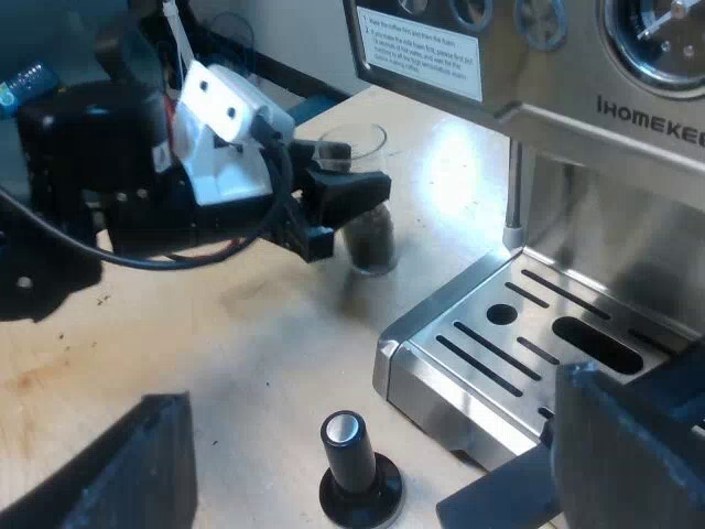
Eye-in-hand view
(1) Report the depth value at the steam wand at (512, 187).
Solution: approximately 40.6cm
(2) What's the z-distance of the spot at pixel (121, 100) from the camera?
Solution: approximately 34.5cm
(3) Which sits further from the lens, the espresso machine at (574, 110) or the black knob at (353, 452)?
Solution: the black knob
(4) Less than 17cm between the lens and the spot at pixel (594, 427)? Write 1 for yes and 0 for no.
Solution: 1
